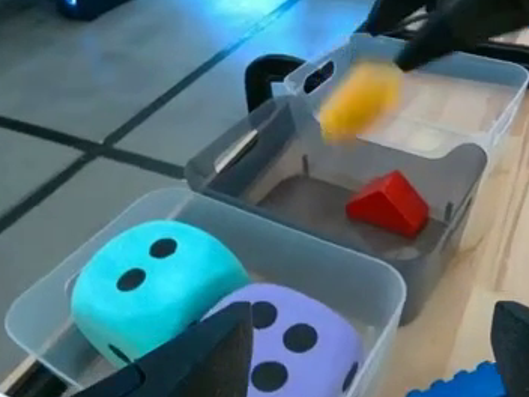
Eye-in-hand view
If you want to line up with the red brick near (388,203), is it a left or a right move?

In the photo, the red brick near (388,203) is found to the right of the gripper.

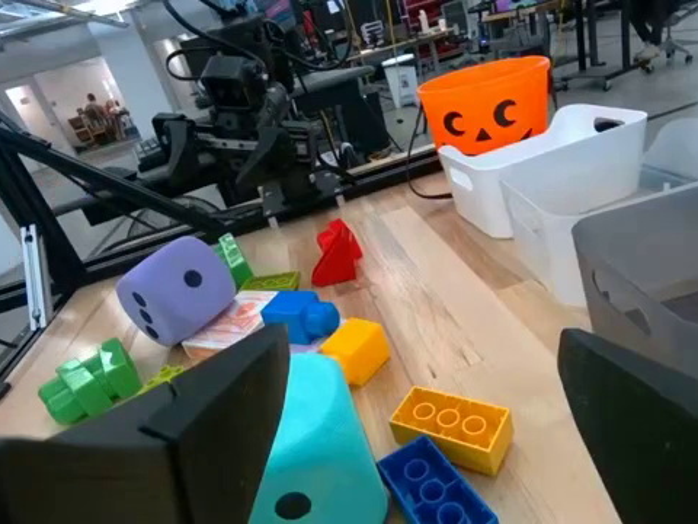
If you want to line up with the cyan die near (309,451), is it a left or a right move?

In the photo, the cyan die near (309,451) is found to the left of the gripper.

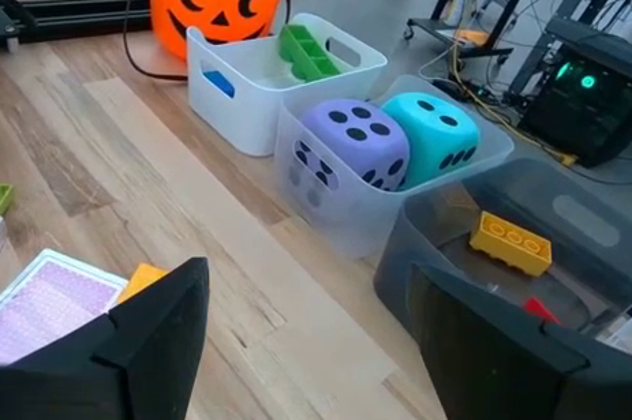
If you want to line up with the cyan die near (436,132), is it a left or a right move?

In the photo, the cyan die near (436,132) is found to the right of the gripper.

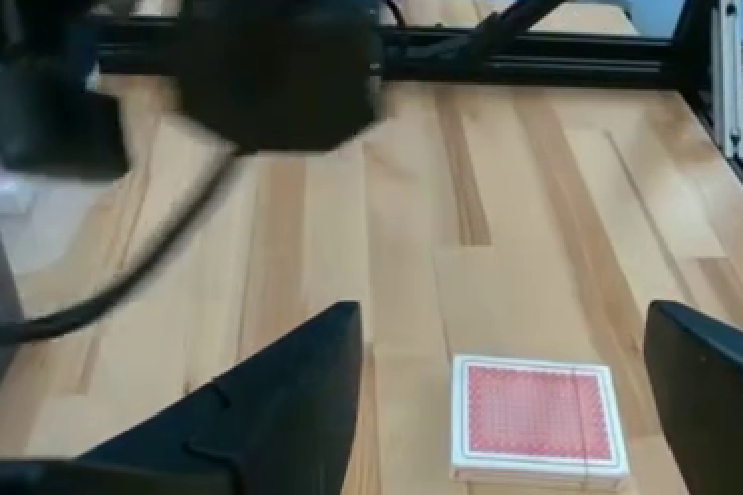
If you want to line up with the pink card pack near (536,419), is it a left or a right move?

In the photo, the pink card pack near (536,419) is found to the right of the gripper.

